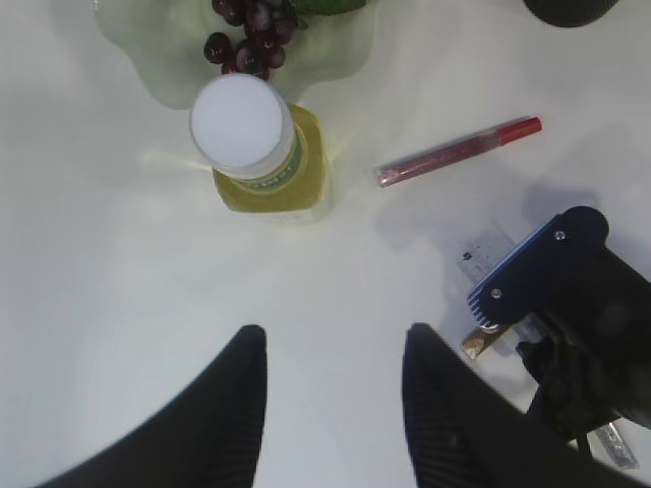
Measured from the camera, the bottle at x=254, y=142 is 20 cm away.
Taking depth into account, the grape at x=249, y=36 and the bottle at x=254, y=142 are 21 cm apart.
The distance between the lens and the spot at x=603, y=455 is 38 cm.
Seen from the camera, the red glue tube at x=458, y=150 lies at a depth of 39 cm.
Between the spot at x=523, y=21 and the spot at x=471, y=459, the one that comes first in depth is the spot at x=471, y=459.
